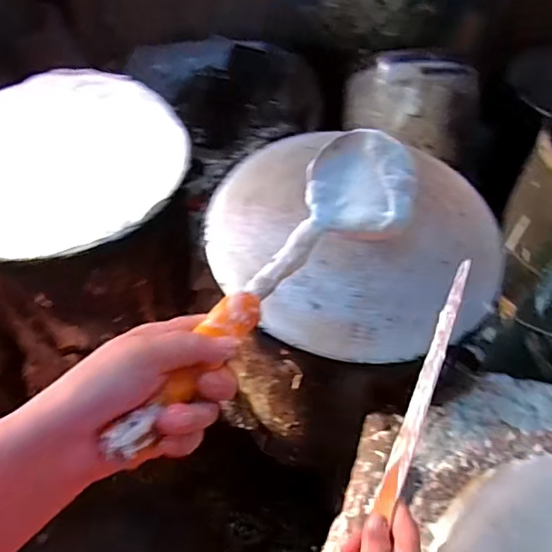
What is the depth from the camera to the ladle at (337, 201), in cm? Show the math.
Edge pixels: (101, 449), (405, 146)
Actual size across the line of sight ≈ 32.2 cm
Size in the image = √((405 - 101)² + (449 - 146)²) = 429 px
Focal length ≈ 540 px
Depth = focal length · actual size / size in the image = 540 · 32.2 / 429 = 40.5 cm
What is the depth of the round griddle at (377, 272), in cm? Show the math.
Edge pixels: (203, 249), (503, 249)
Actual size across the line of sight ≈ 38.6 cm
Size in the image = 503 - 203 = 300 px
Depth = focal length · actual size / size in the image = 540 · 38.6 / 300 = 69.5 cm
